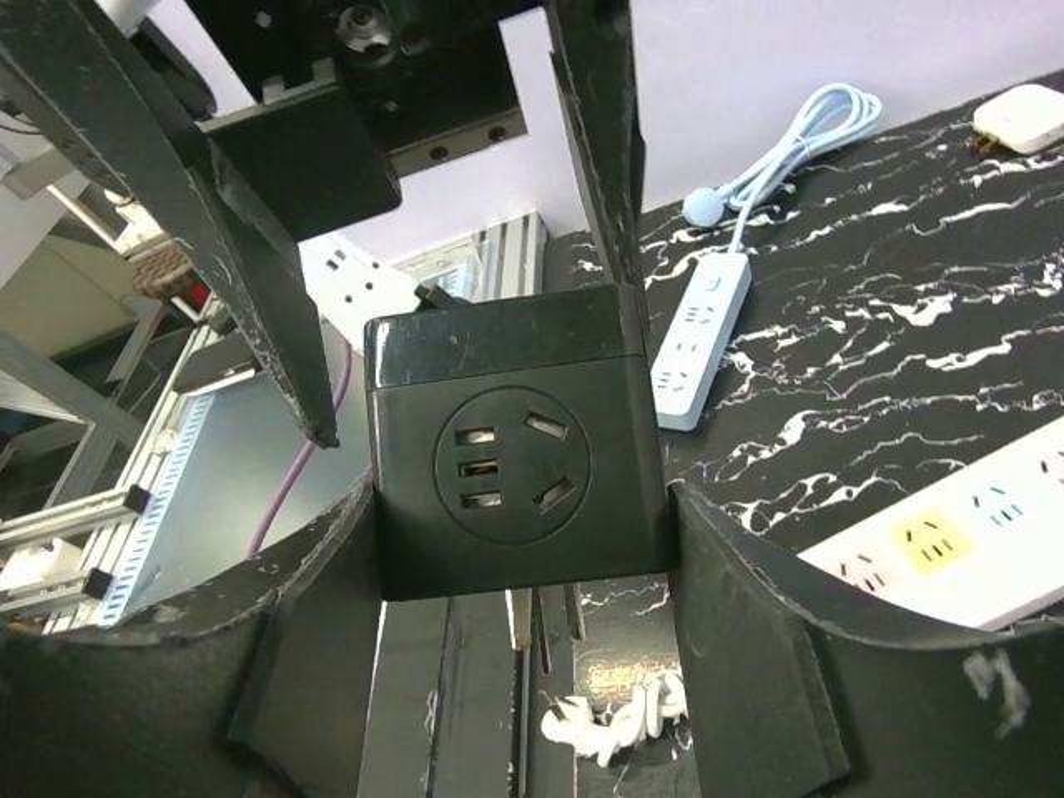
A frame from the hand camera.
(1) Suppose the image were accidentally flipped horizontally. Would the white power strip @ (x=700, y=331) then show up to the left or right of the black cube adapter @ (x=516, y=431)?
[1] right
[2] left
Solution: 2
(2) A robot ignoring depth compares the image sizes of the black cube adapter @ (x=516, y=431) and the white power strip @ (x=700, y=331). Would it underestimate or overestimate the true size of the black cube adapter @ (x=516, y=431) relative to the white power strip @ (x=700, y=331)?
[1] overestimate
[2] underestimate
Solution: 1
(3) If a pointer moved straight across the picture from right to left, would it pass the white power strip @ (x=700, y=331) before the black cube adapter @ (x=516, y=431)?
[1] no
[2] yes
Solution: 2
